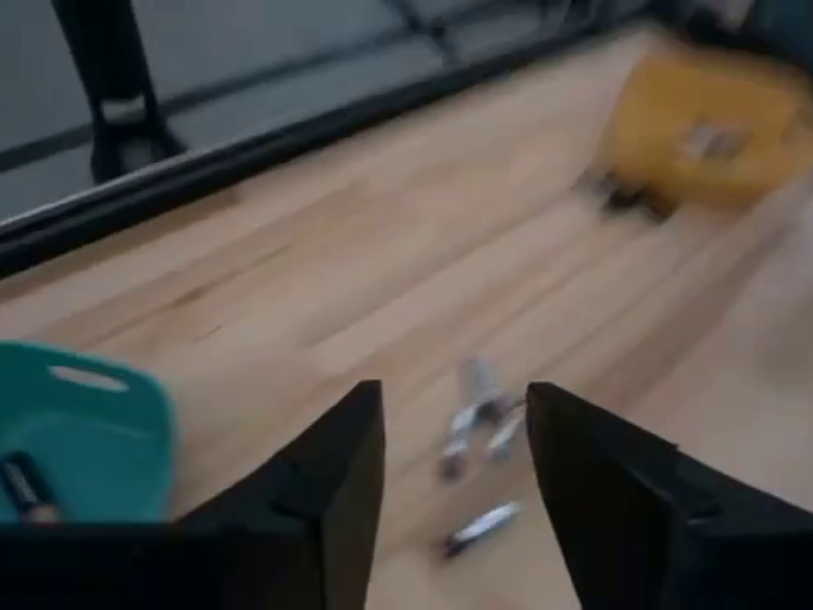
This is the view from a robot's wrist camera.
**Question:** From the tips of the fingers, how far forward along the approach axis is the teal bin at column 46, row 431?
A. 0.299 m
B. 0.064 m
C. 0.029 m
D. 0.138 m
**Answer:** D.

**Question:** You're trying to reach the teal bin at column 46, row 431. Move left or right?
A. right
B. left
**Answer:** B.

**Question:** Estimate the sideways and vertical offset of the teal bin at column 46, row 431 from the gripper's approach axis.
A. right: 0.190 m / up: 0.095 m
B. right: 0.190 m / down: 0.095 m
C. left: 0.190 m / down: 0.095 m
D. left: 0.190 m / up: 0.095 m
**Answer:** C.

